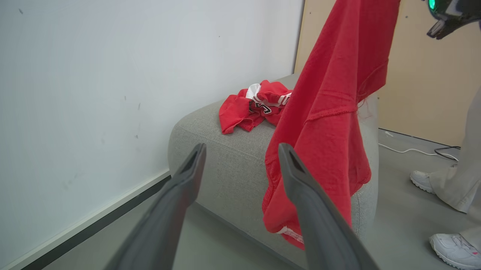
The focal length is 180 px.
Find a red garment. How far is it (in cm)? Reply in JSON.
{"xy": [259, 101], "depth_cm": 43.5}
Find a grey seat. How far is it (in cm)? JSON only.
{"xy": [234, 179], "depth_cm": 42.3}
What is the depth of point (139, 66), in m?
0.514
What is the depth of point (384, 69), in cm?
20.6
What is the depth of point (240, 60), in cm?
89.6
